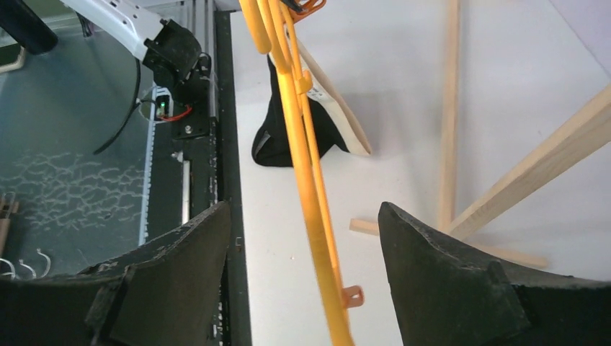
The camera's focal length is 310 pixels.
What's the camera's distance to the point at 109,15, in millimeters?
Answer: 451
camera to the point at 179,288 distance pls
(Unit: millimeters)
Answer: 89
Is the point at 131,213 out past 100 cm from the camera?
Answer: nope
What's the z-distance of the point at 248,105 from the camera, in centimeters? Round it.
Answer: 61
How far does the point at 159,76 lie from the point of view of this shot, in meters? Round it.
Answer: 0.52
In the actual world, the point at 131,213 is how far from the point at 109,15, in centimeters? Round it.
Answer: 31
